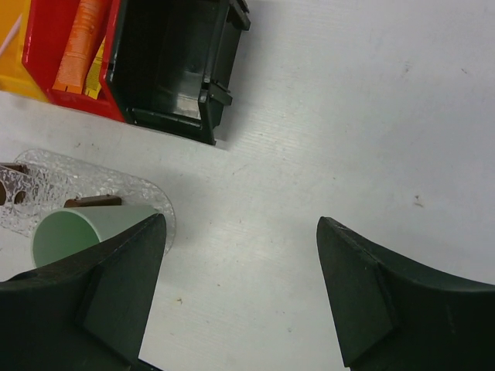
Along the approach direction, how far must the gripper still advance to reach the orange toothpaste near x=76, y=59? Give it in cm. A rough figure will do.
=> About 28 centimeters along the axis.
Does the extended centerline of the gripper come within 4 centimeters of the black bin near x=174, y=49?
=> no
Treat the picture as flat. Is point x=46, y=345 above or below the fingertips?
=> In the picture, point x=46, y=345 is below the fingertips.
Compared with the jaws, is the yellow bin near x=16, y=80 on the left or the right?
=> Left, judging by the image.
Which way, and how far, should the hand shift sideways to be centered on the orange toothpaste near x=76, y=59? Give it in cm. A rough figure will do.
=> Around 21 centimeters left.
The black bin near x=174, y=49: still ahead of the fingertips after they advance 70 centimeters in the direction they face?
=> no
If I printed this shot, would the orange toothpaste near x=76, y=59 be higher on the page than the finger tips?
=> Yes.
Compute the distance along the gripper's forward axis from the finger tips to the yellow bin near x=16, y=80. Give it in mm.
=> Around 288 millimeters to go.
